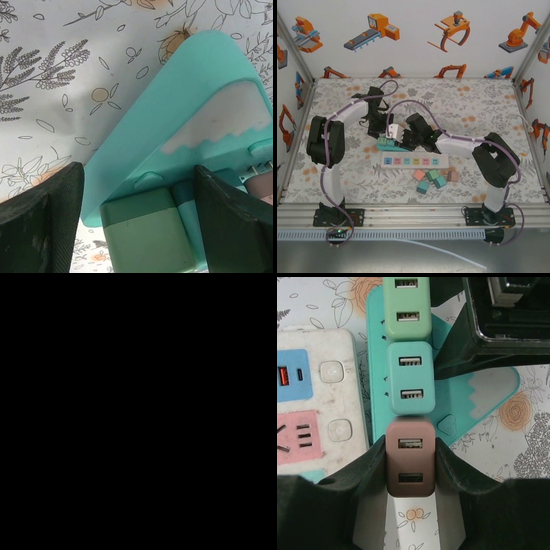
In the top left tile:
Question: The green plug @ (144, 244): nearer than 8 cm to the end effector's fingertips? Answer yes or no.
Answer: yes

